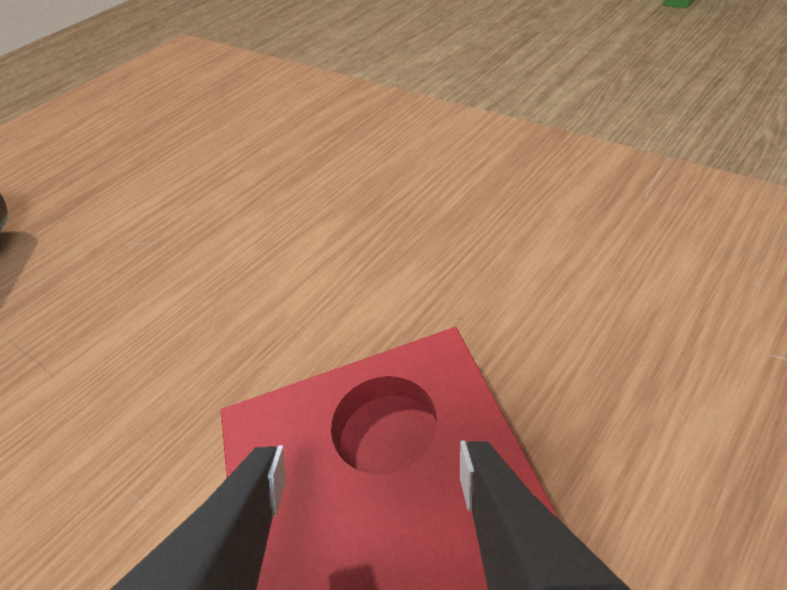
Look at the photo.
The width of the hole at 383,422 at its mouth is 1.5 inches.
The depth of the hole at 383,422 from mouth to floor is 0.5 inches.
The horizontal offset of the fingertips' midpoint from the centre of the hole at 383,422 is 1.1 inches.
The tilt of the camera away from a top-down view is 43 degrees.
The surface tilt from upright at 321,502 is 90 degrees.
